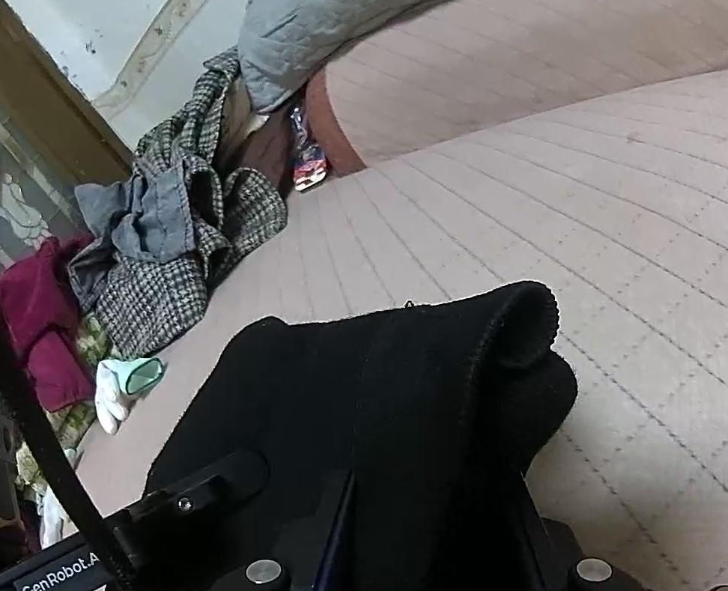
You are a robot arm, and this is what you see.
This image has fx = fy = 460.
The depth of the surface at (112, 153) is 122 cm.
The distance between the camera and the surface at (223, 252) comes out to 64 cm.
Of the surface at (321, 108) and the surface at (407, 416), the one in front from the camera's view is the surface at (407, 416).
